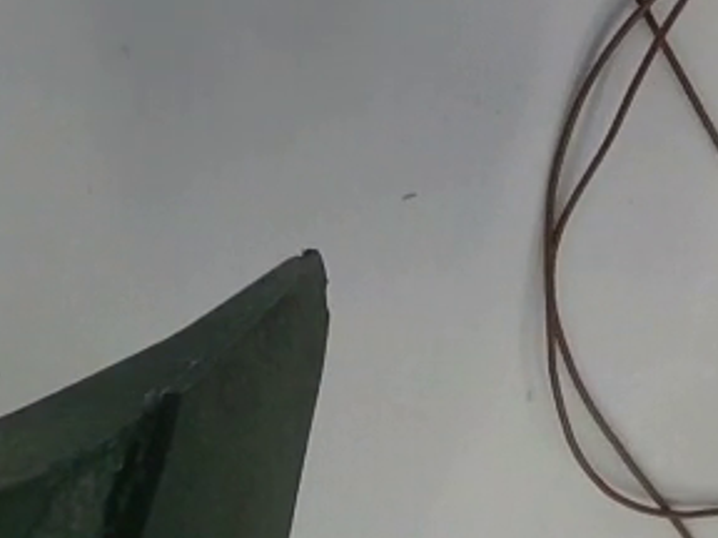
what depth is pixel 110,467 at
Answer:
8.3 cm, roughly.
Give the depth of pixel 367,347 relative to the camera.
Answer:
That's 22.6 cm.
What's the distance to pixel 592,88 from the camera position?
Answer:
I'd estimate 20.4 cm.
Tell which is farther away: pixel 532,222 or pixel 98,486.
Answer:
Pixel 532,222 lies farther out.
